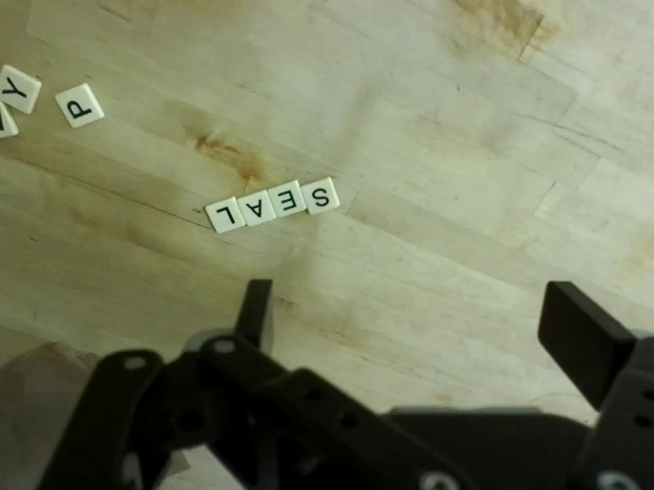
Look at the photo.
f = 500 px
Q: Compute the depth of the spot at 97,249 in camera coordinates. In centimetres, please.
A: roughly 30.2 cm
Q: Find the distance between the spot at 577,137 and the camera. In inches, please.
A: roughly 11.3 in
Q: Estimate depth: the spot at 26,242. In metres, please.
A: roughly 0.297 m
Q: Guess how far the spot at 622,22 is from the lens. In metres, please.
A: roughly 0.261 m
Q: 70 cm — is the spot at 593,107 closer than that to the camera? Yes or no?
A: yes
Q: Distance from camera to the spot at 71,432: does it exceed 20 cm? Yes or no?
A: no
